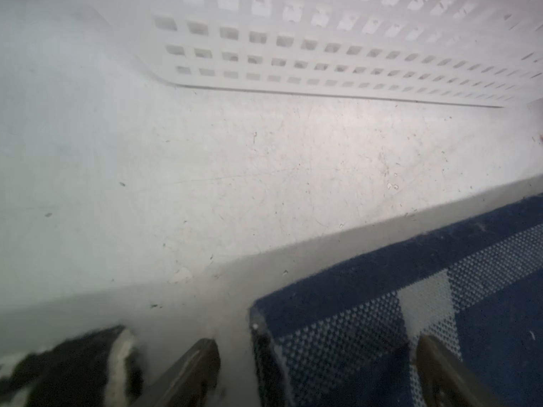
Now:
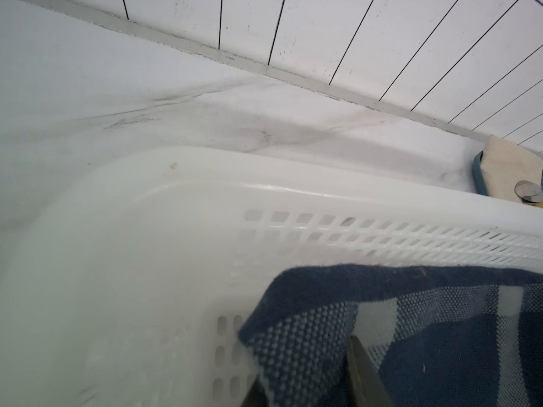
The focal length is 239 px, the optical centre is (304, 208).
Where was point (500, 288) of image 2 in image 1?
moved
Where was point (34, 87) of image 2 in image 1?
out of view
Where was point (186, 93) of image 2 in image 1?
out of view
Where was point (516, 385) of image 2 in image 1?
out of view
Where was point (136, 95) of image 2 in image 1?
out of view
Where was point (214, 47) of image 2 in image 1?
out of view
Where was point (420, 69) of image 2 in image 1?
out of view
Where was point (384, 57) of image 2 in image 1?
out of view
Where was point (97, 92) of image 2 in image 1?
out of view
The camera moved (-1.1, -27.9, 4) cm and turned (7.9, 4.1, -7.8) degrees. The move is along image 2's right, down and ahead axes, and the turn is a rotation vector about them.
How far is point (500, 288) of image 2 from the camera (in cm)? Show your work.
In image 1: it moved, so can't triangulate
Depth: about 17.6 cm
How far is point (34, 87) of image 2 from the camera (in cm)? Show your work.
In image 1: out of view, so can't triangulate
Depth: about 15.6 cm
